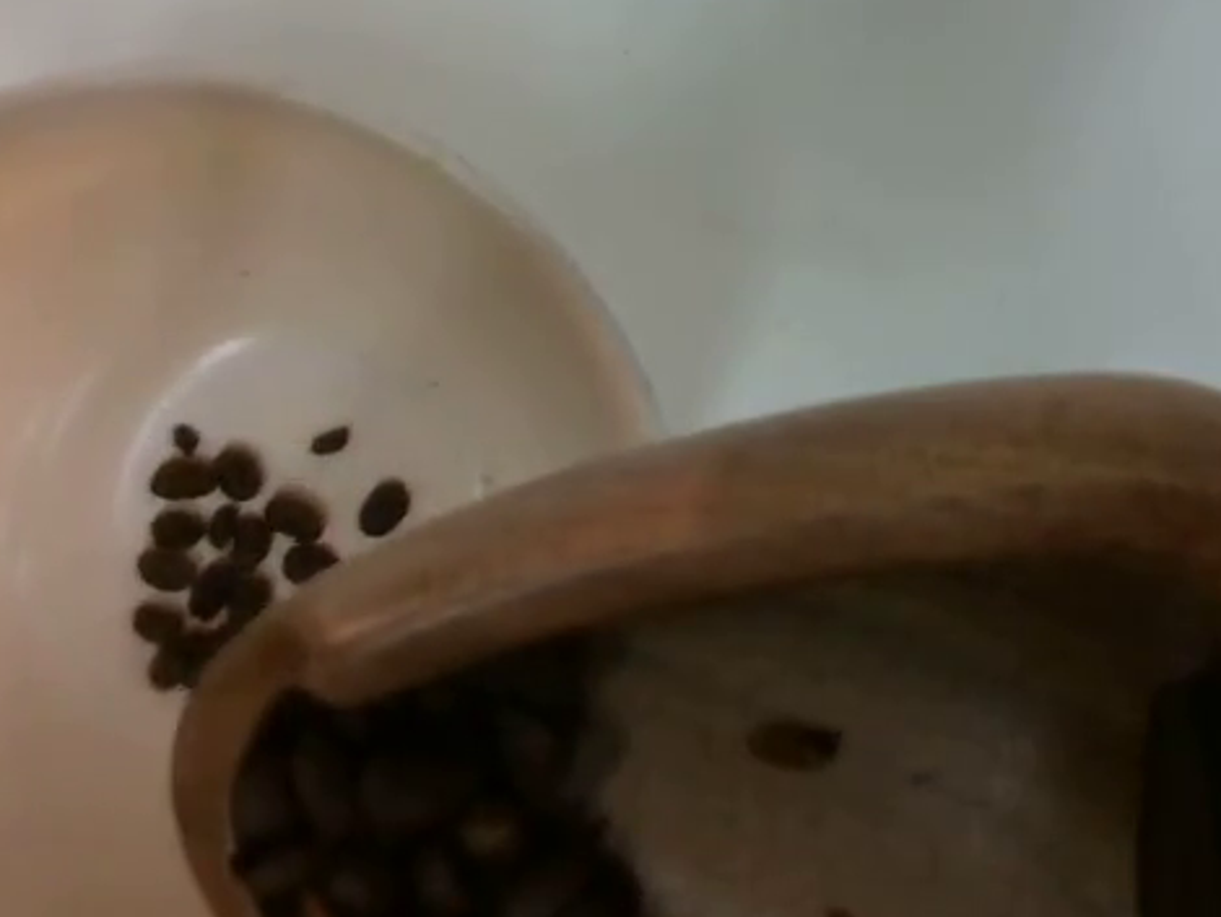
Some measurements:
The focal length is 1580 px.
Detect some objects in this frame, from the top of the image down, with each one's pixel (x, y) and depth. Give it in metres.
1. coffee bean: [237, 471]; 0.322 m
2. coffee bean: [180, 476]; 0.322 m
3. coffee bean: [383, 507]; 0.322 m
4. coffee bean: [292, 513]; 0.322 m
5. coffee bean: [224, 523]; 0.321 m
6. coffee bean: [253, 536]; 0.321 m
7. coffee bean: [302, 562]; 0.320 m
8. coffee bean: [162, 570]; 0.321 m
9. coffee bean: [211, 593]; 0.321 m
10. coffee bean: [154, 622]; 0.321 m
11. coffee bean: [323, 780]; 0.114 m
12. coffee bean: [403, 793]; 0.116 m
13. coffee bean: [266, 809]; 0.115 m

